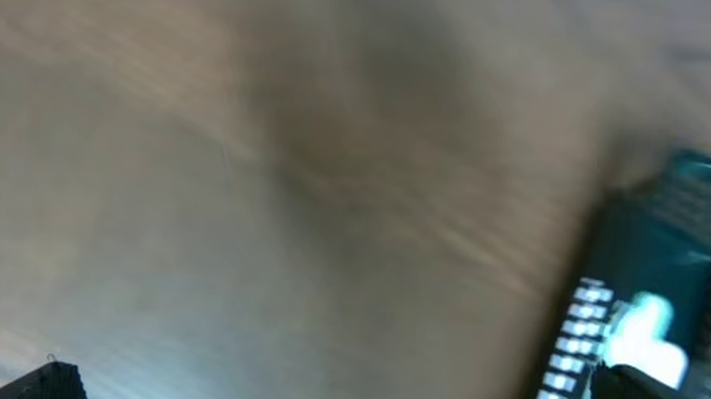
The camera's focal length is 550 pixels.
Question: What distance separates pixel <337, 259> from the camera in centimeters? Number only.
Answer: 37.6

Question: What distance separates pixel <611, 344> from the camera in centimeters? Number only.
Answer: 39.2

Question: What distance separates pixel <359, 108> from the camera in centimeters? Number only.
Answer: 40.2

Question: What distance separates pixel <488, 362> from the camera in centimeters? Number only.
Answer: 38.3

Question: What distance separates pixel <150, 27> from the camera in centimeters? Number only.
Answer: 38.2

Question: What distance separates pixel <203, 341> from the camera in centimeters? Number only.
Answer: 34.7

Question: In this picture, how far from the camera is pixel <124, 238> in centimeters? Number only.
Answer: 34.9

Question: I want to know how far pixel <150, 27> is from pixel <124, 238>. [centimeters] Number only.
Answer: 15.2

